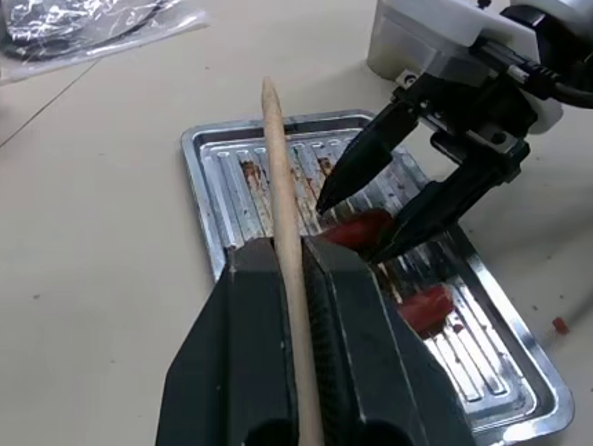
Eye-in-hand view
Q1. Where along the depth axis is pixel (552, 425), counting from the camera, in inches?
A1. 9.2 in

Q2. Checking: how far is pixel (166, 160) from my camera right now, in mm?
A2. 330 mm

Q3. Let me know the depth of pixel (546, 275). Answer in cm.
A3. 30.6 cm

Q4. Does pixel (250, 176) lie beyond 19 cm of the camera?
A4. Yes

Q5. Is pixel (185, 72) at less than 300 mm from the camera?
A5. No

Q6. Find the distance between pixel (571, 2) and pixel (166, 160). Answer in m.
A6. 0.227 m

